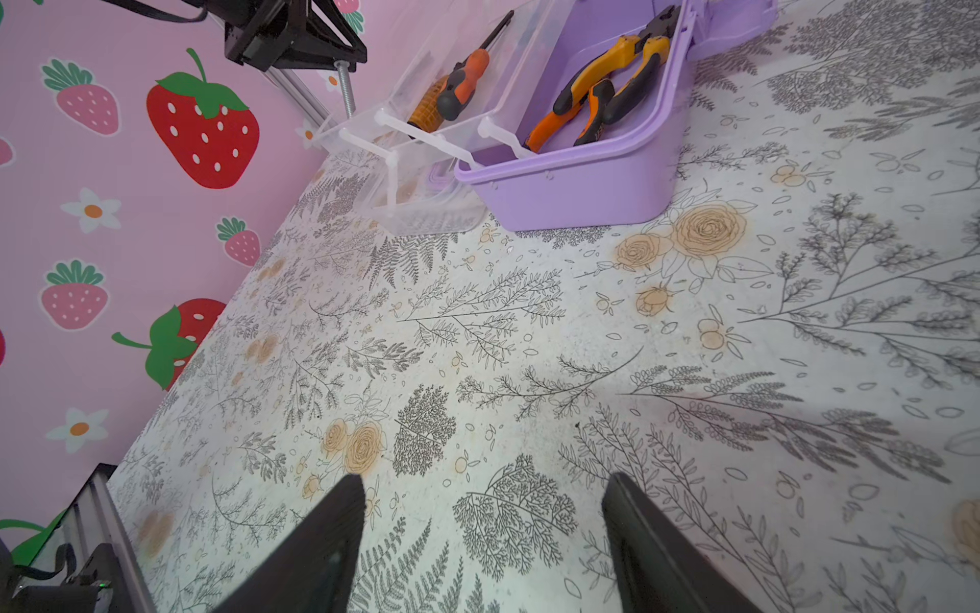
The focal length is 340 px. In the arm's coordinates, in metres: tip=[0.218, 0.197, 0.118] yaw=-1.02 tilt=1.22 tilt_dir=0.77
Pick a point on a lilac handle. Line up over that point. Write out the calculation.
Lilac handle: at (733, 22)
Spot straight below the gripper: (594, 541)
Offset right in the image ≈ 0.163 m
Offset up in the image ≈ 0.251 m
Image right, in the arm's axes = (cos(yaw), sin(yaw)) = (cos(-1.02), sin(-1.02)) = (0.523, -0.852)
Image up, in the arm's axes = (-sin(yaw), cos(yaw)) = (0.852, 0.523)
Move = offset right × image right + offset up × image up = 0.163 × (0.523, -0.852) + 0.251 × (0.852, 0.523) = (0.299, -0.008) m
Goal = tip + move = (0.218, 0.197) + (0.299, -0.008) = (0.517, 0.189) m
Length of the move = √(0.299² + (-0.008)²) = 0.299 m
Lined up before the move (within 0.02 m)? 0.299 ≥ 0.02, so no
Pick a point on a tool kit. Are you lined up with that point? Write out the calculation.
Tool kit: at (566, 98)
Spot straight below the gripper: (594, 541)
Offset right in the image ≈ 0.054 m, after correcting for the viewing angle (in raw pixels, the point is left of the landing spot)
Offset up in the image ≈ 0.306 m
Image right, in the arm's axes = (cos(yaw), sin(yaw)) = (cos(-1.02), sin(-1.02)) = (0.523, -0.852)
Image up, in the arm's axes = (-sin(yaw), cos(yaw)) = (0.852, 0.523)
Move = offset right × image right + offset up × image up = 0.054 × (0.523, -0.852) + 0.306 × (0.852, 0.523) = (0.289, 0.114) m
Goal = tip + move = (0.218, 0.197) + (0.289, 0.114) = (0.507, 0.311) m
Length of the move = √(0.289² + 0.114²) = 0.311 m
Lined up (within 0.02 m)? 0.311 ≥ 0.02, so no
